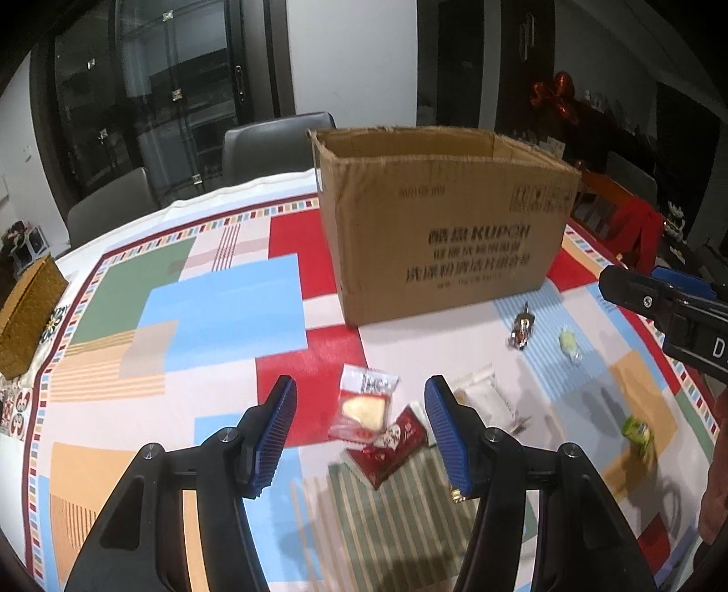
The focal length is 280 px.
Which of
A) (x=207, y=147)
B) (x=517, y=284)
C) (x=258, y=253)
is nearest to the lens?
(x=517, y=284)

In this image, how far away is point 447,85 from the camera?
2.36 meters

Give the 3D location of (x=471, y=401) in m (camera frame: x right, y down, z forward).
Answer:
(0.079, 0.066, 0.182)

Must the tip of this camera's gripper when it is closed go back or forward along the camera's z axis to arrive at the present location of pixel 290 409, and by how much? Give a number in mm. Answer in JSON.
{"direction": "back", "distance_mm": 24}

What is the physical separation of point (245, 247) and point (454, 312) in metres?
0.29

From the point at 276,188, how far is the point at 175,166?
1162mm

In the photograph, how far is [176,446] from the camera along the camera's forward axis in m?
0.18

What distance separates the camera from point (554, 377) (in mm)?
210

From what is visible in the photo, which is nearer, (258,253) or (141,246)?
(258,253)

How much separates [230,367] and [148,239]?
0.41 m

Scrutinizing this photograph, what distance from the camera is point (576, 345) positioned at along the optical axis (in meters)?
0.22

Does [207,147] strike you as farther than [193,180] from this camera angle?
Yes

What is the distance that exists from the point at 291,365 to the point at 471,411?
17.6 cm

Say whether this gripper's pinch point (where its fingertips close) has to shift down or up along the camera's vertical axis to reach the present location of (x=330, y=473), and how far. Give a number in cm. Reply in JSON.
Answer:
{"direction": "down", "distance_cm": 8.0}

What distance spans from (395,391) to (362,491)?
0.08 m

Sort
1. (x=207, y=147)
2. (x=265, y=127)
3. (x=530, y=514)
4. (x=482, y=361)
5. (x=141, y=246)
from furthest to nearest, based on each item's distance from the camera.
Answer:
(x=207, y=147), (x=265, y=127), (x=141, y=246), (x=482, y=361), (x=530, y=514)

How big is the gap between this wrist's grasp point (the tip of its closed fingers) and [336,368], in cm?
10.4

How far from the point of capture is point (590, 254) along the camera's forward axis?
1.128 feet

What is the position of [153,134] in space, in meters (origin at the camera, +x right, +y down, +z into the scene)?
(-1.099, -0.926, 0.950)

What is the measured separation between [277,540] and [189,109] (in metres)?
3.53

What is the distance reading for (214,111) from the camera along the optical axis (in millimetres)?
2147

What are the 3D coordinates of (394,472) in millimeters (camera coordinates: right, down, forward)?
(23, 113, 171)

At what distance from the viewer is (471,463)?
66 millimetres

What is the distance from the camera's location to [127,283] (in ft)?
1.10

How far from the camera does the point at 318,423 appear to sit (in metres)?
0.20

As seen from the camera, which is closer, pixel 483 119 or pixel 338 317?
pixel 338 317

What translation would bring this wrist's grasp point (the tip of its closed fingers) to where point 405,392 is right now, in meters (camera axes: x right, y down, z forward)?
(0.036, 0.031, 0.083)
